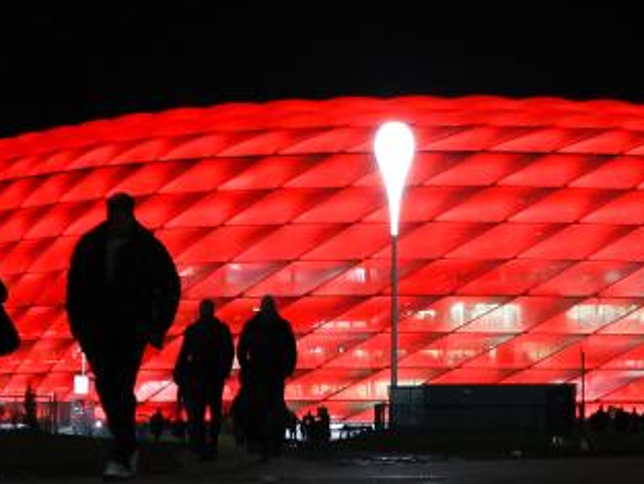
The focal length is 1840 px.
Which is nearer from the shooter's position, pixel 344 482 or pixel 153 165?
pixel 344 482

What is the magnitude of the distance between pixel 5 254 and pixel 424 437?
36.7 meters

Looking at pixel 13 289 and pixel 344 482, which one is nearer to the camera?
pixel 344 482

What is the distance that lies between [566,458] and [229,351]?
6.59m

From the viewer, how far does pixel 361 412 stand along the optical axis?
51.3 meters

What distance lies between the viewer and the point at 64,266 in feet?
181

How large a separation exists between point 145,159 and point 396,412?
91.9ft

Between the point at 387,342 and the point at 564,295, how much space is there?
17.2 feet

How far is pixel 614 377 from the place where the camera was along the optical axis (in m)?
52.1

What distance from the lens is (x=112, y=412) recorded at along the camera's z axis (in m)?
9.94

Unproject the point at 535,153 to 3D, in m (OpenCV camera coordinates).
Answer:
(6.08, -2.53, 52.24)

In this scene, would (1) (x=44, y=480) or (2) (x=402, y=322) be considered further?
(2) (x=402, y=322)

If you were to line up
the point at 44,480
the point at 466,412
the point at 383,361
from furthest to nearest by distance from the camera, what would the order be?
the point at 383,361 → the point at 466,412 → the point at 44,480

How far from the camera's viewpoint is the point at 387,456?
18985 mm

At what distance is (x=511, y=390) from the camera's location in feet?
94.8

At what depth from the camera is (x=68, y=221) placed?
55642mm

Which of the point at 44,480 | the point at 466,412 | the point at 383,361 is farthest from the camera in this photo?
the point at 383,361

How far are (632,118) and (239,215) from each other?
11695 mm

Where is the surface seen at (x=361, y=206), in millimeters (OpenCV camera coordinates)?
(1110, -987, 52202)

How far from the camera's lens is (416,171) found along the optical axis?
5235 centimetres

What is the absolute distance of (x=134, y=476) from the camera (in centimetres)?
1087

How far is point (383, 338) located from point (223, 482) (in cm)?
4144

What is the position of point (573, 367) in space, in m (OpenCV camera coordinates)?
(7.13, 3.57, 51.99)
